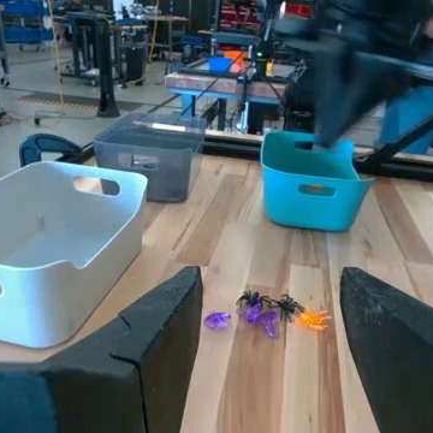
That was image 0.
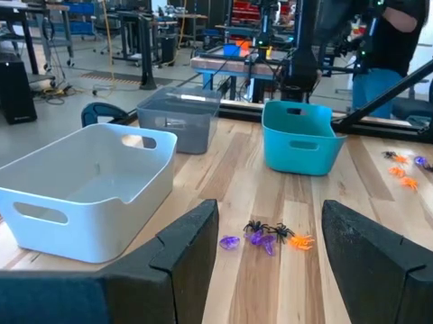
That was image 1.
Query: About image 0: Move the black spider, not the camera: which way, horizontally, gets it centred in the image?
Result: left
